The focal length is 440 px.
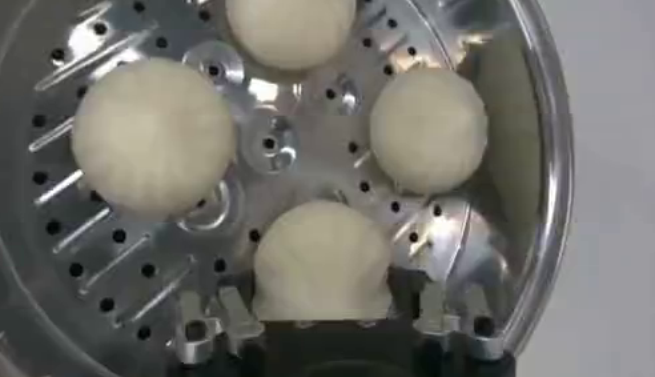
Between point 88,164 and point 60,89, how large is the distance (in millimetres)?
56

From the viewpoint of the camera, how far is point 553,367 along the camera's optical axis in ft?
1.30

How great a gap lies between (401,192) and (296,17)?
122mm

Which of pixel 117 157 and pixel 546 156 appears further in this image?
pixel 546 156

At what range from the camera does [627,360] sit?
0.41 m

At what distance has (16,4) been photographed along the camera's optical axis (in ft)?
0.64

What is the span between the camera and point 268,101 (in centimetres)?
24.8

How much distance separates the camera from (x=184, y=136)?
0.603ft

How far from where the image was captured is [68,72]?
8.22 inches

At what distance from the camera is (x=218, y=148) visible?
197 millimetres

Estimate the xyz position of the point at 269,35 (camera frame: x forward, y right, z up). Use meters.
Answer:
(0.222, -0.030, 0.079)

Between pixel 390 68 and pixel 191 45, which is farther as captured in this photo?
pixel 390 68

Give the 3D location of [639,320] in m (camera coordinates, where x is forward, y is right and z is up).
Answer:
(0.423, 0.293, -0.123)

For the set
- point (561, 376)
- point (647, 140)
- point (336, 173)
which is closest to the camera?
point (336, 173)

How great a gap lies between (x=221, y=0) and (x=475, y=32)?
15.1cm

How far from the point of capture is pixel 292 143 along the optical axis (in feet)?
0.83

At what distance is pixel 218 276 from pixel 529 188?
0.17 m

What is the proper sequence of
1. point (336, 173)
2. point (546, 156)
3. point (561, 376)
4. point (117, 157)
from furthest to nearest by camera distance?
1. point (561, 376)
2. point (336, 173)
3. point (546, 156)
4. point (117, 157)

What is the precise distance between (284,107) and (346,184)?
59 millimetres

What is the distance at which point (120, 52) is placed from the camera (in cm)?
21.9

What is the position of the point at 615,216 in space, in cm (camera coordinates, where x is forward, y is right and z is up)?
(42.6, 27.4, -2.6)

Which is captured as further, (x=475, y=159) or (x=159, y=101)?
(x=475, y=159)

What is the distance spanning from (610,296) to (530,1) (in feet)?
1.02
